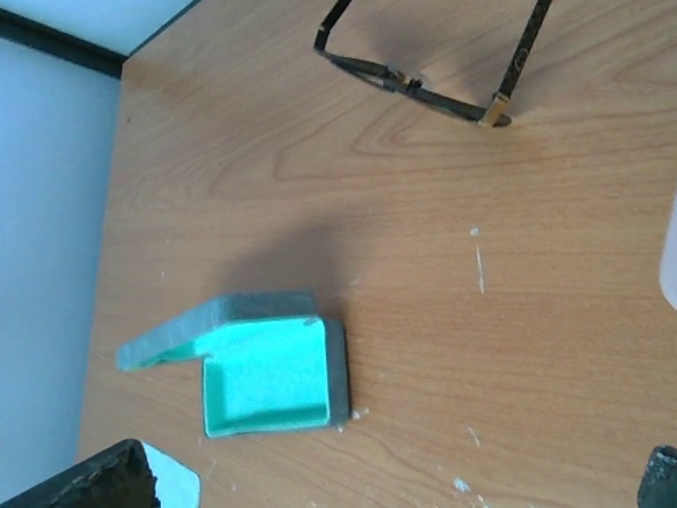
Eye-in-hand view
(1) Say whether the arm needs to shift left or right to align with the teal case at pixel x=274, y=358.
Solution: Left
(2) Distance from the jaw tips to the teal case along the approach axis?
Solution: 23.5 centimetres
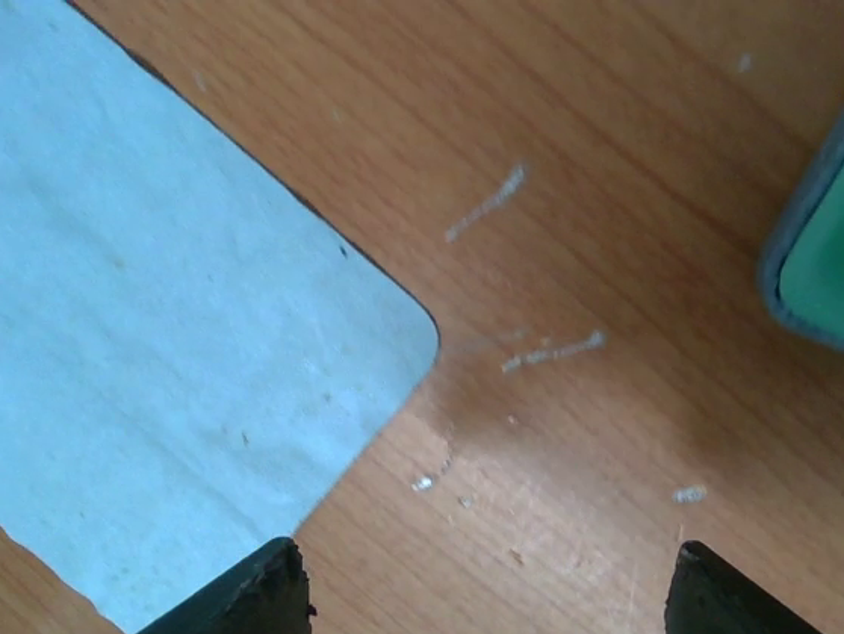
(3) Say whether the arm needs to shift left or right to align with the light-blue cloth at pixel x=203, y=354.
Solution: Left
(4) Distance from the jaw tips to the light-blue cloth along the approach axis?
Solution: 4.7 centimetres
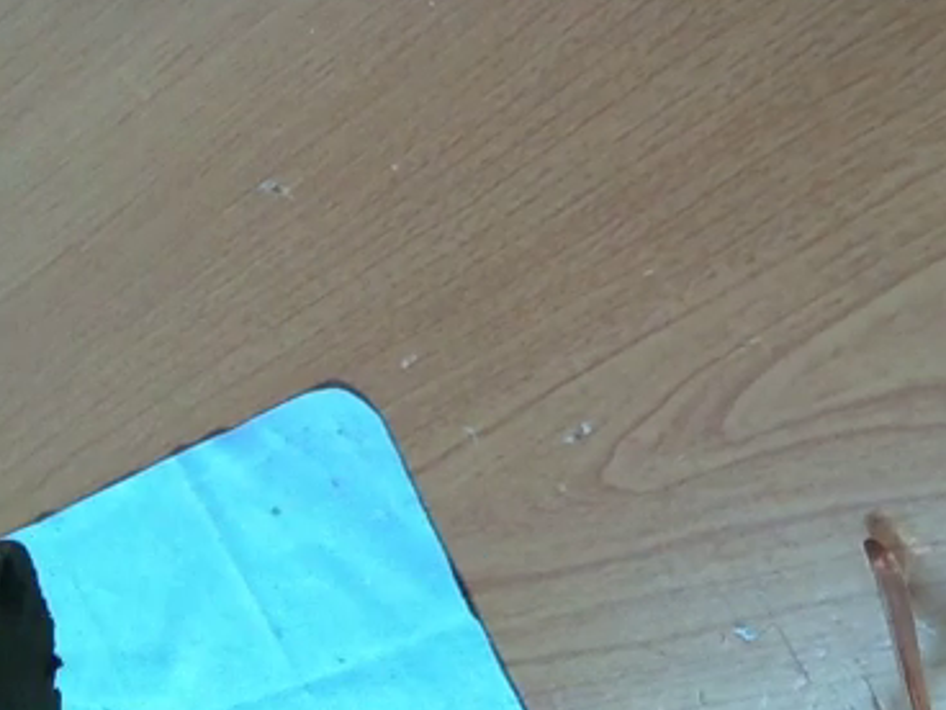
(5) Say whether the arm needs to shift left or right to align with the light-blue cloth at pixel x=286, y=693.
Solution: Left
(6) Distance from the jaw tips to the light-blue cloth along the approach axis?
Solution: 9.0 centimetres
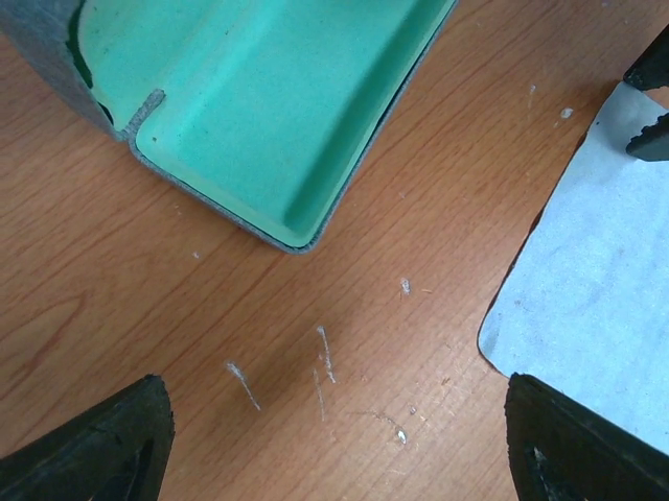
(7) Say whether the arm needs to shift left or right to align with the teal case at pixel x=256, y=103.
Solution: Left
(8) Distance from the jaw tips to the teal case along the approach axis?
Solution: 8.0 centimetres
